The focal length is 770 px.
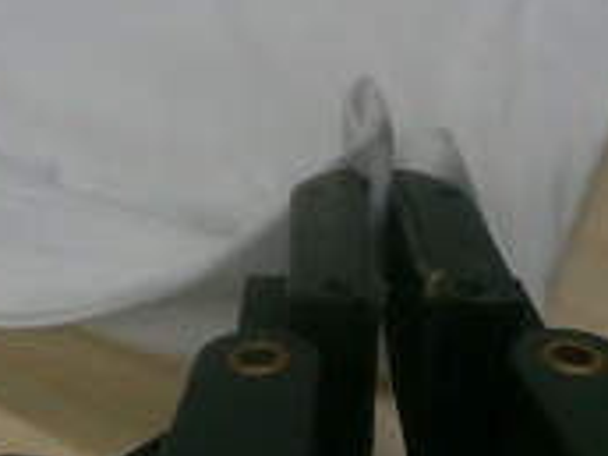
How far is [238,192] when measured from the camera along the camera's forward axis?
0.553 feet

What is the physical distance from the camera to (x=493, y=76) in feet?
0.60

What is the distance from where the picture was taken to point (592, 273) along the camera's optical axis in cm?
16.3

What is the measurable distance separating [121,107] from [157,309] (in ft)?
0.18

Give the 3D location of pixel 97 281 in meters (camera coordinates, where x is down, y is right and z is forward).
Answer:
(0.010, -0.041, 0.152)

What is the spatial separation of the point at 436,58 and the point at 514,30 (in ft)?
0.07

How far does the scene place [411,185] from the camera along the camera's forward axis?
0.342 ft

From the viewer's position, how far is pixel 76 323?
0.15 metres

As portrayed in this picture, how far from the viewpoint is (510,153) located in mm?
172

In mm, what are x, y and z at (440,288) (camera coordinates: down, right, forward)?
(6, 14, 78)

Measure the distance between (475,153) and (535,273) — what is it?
30mm

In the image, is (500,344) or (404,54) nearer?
(500,344)

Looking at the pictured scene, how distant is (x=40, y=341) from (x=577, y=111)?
12.7cm

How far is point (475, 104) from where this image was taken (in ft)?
0.59

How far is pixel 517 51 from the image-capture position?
0.19 metres

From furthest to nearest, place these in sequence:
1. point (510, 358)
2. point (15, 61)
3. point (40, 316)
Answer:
point (15, 61) > point (40, 316) > point (510, 358)

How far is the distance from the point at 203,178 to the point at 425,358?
3.99 inches

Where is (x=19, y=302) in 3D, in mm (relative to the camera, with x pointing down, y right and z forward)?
(14, -55, 149)

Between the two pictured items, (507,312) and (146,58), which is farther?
(146,58)

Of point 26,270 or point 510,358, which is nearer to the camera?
point 510,358

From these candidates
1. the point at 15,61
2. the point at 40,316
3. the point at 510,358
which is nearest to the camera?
the point at 510,358

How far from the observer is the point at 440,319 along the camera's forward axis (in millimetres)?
76

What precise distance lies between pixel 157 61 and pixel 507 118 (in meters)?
0.09
